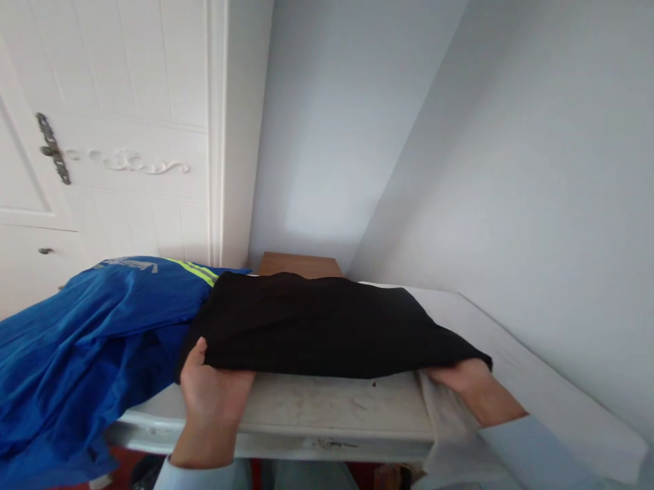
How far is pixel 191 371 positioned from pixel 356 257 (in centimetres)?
133.9

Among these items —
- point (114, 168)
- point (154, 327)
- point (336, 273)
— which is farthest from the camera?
point (336, 273)

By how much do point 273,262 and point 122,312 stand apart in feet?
3.136

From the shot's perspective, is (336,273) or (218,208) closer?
(218,208)

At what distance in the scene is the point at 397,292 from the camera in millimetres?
618

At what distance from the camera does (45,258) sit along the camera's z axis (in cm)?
62.7

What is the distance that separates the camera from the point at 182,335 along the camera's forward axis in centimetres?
33.0

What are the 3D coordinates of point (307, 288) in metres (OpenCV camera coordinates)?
(-0.055, 0.153, 0.554)

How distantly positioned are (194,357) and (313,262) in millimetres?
1108

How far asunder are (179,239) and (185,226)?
71 mm

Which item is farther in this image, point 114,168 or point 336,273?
point 336,273

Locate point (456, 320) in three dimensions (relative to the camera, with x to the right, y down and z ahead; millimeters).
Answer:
(300, 238, 558)

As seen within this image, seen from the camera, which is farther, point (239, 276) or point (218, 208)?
point (218, 208)

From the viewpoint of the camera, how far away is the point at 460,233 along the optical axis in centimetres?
77.6

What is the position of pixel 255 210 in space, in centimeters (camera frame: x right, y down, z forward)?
(-45.9, -28.9, 129.6)

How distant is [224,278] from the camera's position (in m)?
0.493

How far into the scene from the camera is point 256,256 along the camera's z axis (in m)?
1.397

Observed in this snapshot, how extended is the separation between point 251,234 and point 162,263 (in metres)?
0.874

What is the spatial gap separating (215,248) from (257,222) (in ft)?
2.185

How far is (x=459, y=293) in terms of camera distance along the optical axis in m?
0.729

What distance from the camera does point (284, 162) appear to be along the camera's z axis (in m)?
1.213

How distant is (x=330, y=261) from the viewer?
1.380 m

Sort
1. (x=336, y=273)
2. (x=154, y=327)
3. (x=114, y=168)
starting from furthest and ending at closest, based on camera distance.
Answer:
(x=336, y=273), (x=114, y=168), (x=154, y=327)
